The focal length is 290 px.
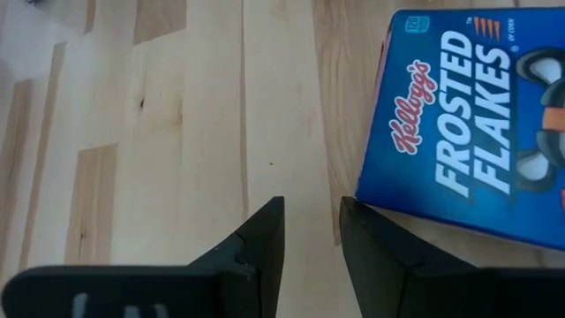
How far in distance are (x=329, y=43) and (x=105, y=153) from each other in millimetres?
163

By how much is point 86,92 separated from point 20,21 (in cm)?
13.5

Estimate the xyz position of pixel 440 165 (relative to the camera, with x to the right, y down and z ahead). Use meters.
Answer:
(0.047, 0.002, 0.087)

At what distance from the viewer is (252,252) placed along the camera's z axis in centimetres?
6.4

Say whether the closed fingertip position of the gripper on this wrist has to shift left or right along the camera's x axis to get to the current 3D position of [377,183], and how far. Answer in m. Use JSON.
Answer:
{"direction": "right", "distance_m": 0.019}

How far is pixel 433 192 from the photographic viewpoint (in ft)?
0.281

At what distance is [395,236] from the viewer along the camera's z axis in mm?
73

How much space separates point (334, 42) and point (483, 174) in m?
0.105

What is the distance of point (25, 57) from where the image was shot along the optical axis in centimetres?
24.9

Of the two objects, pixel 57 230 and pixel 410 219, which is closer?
pixel 410 219

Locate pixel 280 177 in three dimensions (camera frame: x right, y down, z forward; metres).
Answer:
(-0.003, 0.010, 0.149)

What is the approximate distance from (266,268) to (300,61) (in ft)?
0.417

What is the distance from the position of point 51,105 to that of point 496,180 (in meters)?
0.288

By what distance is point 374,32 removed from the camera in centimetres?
15.0

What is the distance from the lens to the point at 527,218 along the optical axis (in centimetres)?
7.7

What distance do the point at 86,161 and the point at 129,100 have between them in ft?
0.172

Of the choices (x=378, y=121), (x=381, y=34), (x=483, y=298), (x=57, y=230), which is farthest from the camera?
(x=57, y=230)

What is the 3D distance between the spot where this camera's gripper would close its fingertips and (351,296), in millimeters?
49

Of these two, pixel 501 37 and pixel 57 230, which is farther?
pixel 57 230

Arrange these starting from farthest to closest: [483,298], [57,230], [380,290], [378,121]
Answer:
[57,230], [378,121], [380,290], [483,298]

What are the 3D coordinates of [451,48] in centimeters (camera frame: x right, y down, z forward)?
(5.4, -3.7, 9.3)

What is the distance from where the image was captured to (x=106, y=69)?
0.211 meters

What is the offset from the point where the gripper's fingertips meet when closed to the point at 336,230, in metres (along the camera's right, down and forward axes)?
(0.013, 0.015, 0.025)

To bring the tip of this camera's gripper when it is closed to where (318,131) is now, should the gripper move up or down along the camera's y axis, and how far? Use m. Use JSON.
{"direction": "up", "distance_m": 0.033}

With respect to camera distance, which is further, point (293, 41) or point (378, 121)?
point (293, 41)

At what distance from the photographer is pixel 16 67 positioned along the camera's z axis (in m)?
0.250

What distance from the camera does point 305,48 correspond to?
16.1 cm
